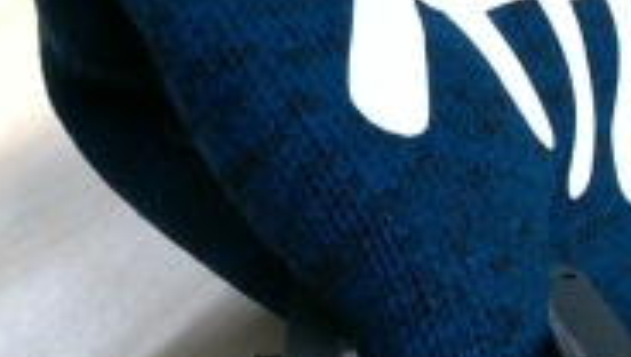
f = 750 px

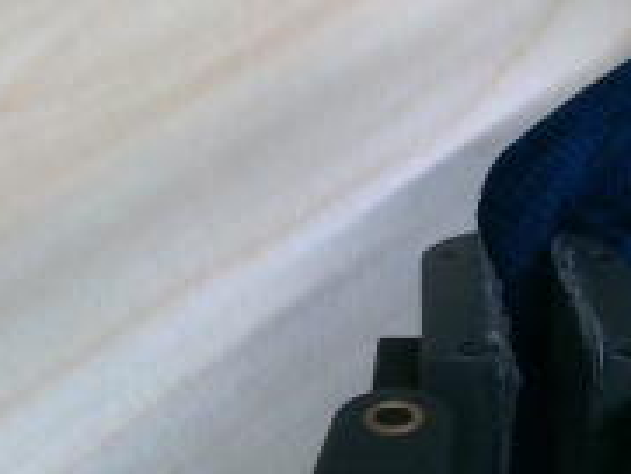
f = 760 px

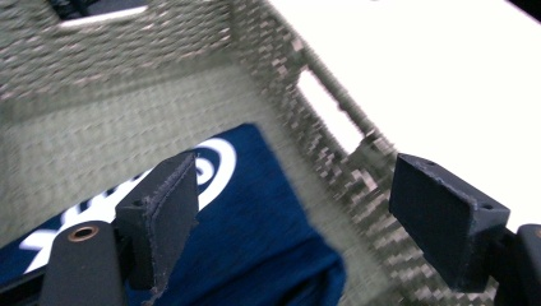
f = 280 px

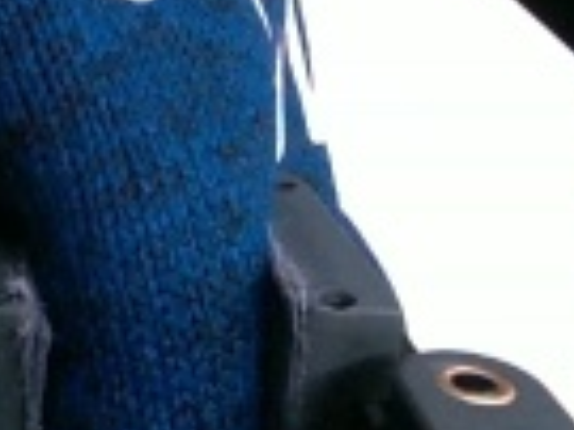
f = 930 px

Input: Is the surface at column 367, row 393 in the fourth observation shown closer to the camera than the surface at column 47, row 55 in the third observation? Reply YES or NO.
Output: YES
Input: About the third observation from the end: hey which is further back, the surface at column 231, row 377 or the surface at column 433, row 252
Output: The surface at column 231, row 377
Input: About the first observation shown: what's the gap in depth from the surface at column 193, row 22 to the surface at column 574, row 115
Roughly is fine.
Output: 4 centimeters
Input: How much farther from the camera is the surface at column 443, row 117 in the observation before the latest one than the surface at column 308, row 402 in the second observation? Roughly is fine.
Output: 23 centimeters
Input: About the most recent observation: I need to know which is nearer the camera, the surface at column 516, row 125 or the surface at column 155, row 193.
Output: The surface at column 155, row 193
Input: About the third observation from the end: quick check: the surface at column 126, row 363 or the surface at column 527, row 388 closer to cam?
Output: The surface at column 527, row 388
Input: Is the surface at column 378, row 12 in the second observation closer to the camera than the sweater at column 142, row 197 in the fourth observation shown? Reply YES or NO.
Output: NO
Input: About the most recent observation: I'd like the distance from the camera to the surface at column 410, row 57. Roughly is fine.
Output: 66 centimeters
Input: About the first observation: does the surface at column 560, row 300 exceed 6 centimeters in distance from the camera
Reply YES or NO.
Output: YES
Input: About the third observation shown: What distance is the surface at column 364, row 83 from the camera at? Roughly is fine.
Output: 37 centimeters
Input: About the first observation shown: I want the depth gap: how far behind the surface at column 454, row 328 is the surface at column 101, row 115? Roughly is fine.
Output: 3 centimeters
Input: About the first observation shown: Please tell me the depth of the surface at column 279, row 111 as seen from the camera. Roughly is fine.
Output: 8 centimeters
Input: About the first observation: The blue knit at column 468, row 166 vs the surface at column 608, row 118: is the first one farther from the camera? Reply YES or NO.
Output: NO
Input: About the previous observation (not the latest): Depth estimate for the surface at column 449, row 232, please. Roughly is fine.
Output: 7 centimeters
